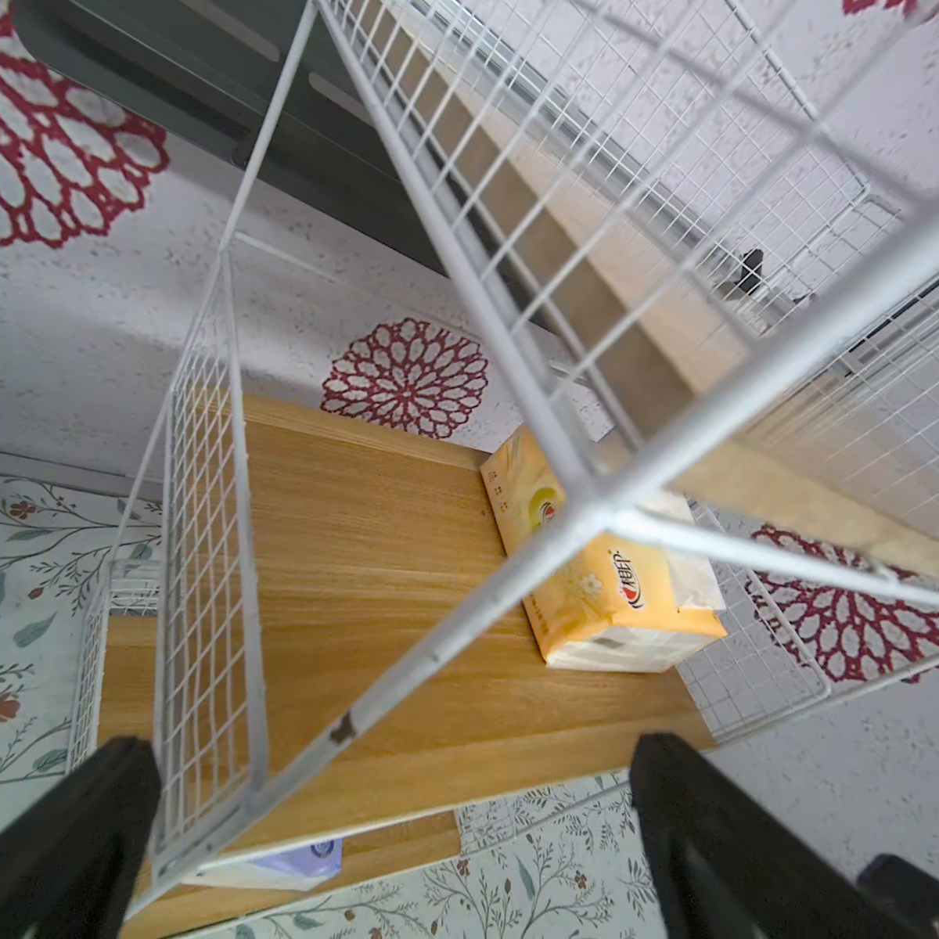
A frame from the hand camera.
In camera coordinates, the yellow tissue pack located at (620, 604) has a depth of 24 cm.
